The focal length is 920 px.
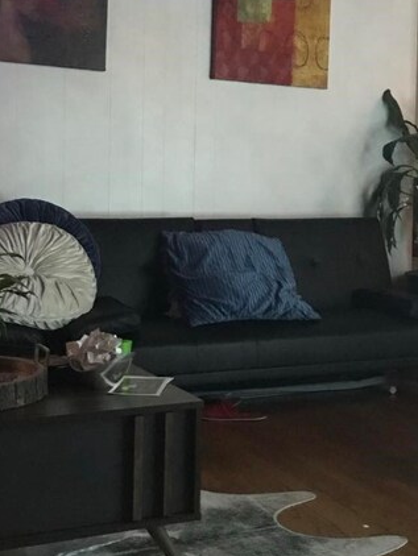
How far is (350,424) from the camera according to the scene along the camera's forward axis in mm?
3973

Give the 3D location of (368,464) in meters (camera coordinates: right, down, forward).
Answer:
(0.58, 0.68, 3.41)

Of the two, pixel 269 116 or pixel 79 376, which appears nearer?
pixel 79 376

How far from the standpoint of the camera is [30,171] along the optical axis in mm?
4240

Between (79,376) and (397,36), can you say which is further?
(397,36)

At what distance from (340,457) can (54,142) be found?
6.39ft

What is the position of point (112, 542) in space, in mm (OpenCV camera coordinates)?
(-268, 735, 2635)

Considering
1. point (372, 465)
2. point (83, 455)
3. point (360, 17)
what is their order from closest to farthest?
point (83, 455) < point (372, 465) < point (360, 17)

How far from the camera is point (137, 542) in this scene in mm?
2646

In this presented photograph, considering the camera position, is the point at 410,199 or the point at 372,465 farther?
the point at 410,199

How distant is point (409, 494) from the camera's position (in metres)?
3.07

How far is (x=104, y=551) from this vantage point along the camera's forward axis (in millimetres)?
2569

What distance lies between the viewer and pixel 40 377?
2.34 meters

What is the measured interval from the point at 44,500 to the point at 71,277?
143 cm

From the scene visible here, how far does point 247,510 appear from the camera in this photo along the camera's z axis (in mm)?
2881

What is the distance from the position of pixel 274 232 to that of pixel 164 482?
2318 mm

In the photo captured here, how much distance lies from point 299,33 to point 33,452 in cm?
314

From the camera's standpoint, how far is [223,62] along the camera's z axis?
4549 millimetres

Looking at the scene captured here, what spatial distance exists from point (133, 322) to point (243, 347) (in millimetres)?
470

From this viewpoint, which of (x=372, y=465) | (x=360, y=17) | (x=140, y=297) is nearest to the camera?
(x=372, y=465)

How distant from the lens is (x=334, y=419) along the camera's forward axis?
4.06 metres

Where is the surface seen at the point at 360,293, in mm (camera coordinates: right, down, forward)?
(758, 74, 4586)

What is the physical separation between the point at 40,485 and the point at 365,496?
1250 mm
